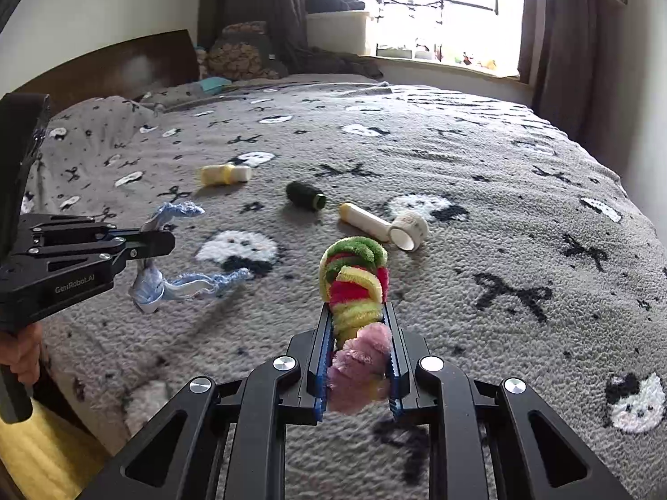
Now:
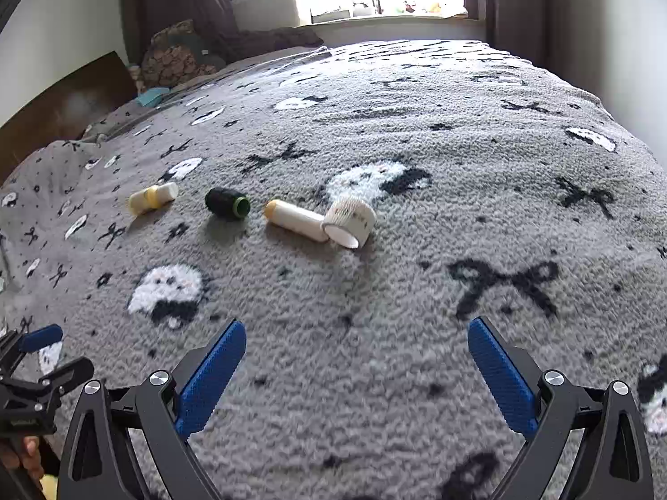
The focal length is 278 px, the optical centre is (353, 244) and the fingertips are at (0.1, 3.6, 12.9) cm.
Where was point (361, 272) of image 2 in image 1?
[412, 266]
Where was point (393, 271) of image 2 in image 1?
[435, 270]
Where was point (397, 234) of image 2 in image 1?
[440, 248]
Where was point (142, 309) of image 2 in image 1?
[213, 260]
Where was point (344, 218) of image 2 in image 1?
[409, 225]
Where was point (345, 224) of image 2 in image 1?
[409, 230]
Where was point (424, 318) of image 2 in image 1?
[454, 303]
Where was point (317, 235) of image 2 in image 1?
[381, 236]
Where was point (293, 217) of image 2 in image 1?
[364, 218]
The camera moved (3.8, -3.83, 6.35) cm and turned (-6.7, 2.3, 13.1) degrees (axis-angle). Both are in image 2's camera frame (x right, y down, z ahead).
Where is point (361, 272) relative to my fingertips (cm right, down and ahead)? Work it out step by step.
Match in image 1: (412, 266)
Lens distortion: small
Corrected for the turn = (412, 266) rotated by (6.7, -2.3, -13.1) degrees = (400, 221)
Parallax in y = 221 − 272 = -51 px
Pixels from centre = 221 − 244 = -23 px
Depth = (focal length × move down − pixels from centre × move ahead) / parallax = (278 × (-3.83) − (-23) × 6.35) / (-51) = (-1064.74 − (-146.05)) / (-51) = -918.69 / (-51) = 18.0 cm
Right of the camera = (x − centre x) × depth / focal length = (361 − 353) × 18.0 / 278 = 0.5 cm
Down from the camera = (y − centre y) × depth / focal length = (272 − 244) × 18.0 / 278 = 1.8 cm
From the fingertips = (right, down, depth) − fingertips = (0.5, 1.8, 18.0) − (0.1, 3.6, 12.9) = (0.4, -1.8, 5.1) cm
Is that point where the fingertips would close? no
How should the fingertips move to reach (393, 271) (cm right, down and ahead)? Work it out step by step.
Match in image 1: (435, 270)
Lens distortion: small
Corrected for the turn = (435, 270) rotated by (6.7, -2.3, -13.1) degrees = (423, 220)
Parallax in y = 220 − 271 = -51 px
Pixels from centre = 220 − 244 = -24 px
Depth = (focal length × move down − pixels from centre × move ahead) / parallax = (278 × (-3.83) − (-24) × 6.35) / (-51) = (-1064.74 − (-152.4)) / (-51) = -912.34 / (-51) = 17.9 cm
Right of the camera = (x − centre x) × depth / focal length = (393 − 353) × 17.9 / 278 = 2.6 cm
Down from the camera = (y − centre y) × depth / focal length = (271 − 244) × 17.9 / 278 = 1.7 cm
From the fingertips = (right, down, depth) − fingertips = (2.6, 1.7, 17.9) − (0.1, 3.6, 12.9) = (2.5, -1.9, 5.0) cm
Is that point where the fingertips would close? no
